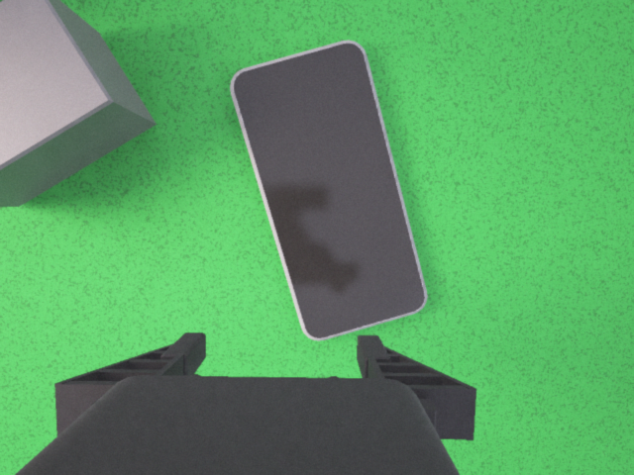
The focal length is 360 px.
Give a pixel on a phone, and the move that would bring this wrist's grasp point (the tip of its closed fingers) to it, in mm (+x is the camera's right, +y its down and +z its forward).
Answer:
[330,188], offset (20, -67, 43)

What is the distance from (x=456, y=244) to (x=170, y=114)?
0.166 metres

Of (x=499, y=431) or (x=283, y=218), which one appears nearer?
(x=283, y=218)

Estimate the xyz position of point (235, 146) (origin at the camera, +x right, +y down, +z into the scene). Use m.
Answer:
(-0.042, -0.047, 0.184)

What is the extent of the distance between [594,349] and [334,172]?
0.183m

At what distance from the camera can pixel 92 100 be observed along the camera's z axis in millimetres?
137

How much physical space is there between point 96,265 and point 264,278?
0.088 meters

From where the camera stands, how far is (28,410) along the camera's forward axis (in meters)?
0.194

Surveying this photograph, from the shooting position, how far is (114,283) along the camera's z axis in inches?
7.44

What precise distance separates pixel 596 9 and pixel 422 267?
0.532 feet

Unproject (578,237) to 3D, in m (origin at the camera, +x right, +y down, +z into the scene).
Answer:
(0.146, 0.000, 0.198)

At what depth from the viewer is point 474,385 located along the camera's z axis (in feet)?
0.672

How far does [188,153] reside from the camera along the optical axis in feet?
0.602

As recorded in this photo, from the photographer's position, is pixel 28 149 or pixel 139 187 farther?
pixel 139 187

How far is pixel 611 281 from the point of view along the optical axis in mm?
202

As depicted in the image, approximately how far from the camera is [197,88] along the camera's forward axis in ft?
0.592

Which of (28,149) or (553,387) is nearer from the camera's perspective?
(28,149)

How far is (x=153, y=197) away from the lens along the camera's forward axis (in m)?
0.185

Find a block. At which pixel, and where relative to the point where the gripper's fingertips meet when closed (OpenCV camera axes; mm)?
[57,98], offset (-86, -96, -1)
